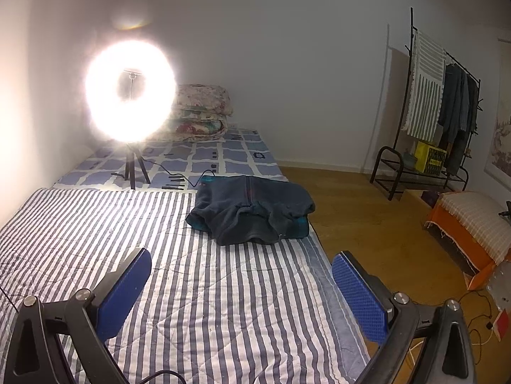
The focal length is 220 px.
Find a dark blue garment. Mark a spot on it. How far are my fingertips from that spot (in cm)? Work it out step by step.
Where the fingertips would meet: pixel (239, 243), depth ≈ 12.9 cm
Dark blue garment: pixel (253, 210), depth ≈ 51.5 cm
Ahead = object depth − fingertip depth = 51.5 − 12.9 = 38.6 cm
Right of the fingertips ≈ 3.5 cm
Down from the fingertips ≈ 2.8 cm
Distance = √(ahead² + right² + down²) = √(38.6² + 3.5² + 2.8²) = 38.9 cm
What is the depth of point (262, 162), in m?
1.03
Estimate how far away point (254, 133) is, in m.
1.53
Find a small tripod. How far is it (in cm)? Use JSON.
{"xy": [130, 166], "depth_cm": 66.4}
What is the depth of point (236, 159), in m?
1.02
